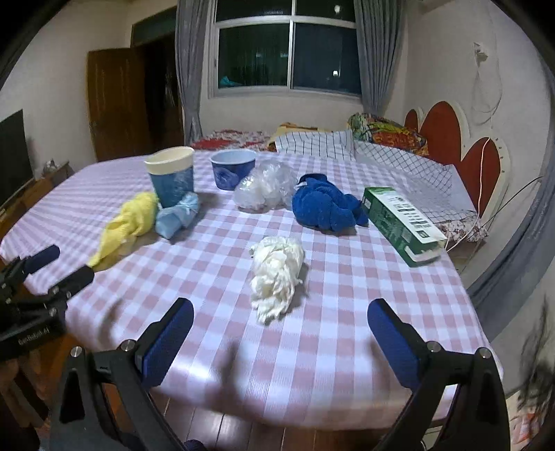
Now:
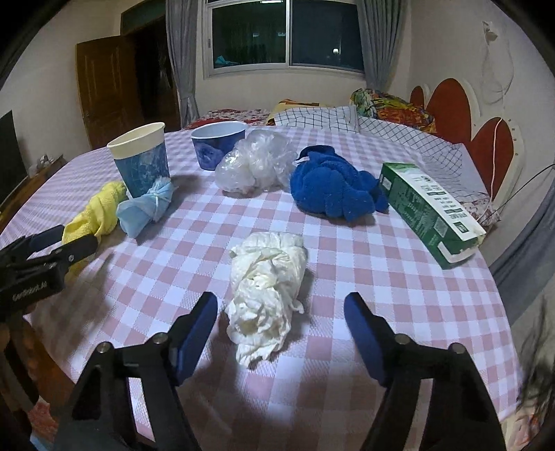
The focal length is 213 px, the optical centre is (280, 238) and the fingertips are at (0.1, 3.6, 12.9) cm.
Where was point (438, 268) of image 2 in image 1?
[405, 266]
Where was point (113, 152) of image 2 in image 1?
[150, 168]
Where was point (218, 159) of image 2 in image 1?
[234, 181]
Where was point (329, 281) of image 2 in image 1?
[320, 271]
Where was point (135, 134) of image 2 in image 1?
[168, 155]
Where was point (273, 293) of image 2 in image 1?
[283, 270]
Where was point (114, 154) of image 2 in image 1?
[150, 170]
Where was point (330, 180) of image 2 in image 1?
[322, 201]
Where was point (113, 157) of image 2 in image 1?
[149, 172]
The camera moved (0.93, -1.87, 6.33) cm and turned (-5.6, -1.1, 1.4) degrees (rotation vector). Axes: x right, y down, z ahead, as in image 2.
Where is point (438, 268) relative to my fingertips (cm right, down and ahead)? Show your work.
Match in image 1: (405, 266)
Lens distortion: too large to triangulate
Estimated depth: about 14.8 cm
Right of the camera: about 13.9 cm
Down from the camera: about 2.6 cm
From the fingertips = (right, down, depth) - fingertips = (13.9, 2.6, 14.8) - (0.1, 3.6, 12.9) = (13.8, -1.0, 1.9) cm
Between the fingers? no
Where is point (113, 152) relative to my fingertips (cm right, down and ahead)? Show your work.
Match in image 1: (150, 168)
Lens distortion: too large to triangulate
Estimated depth: about 15.8 cm
Right of the camera: about -17.4 cm
Down from the camera: about -9.1 cm
From the fingertips = (right, down, depth) - fingertips = (-17.4, -9.1, 15.8) - (0.1, 3.6, 12.9) = (-17.5, -12.7, 2.9) cm
Between the fingers? no
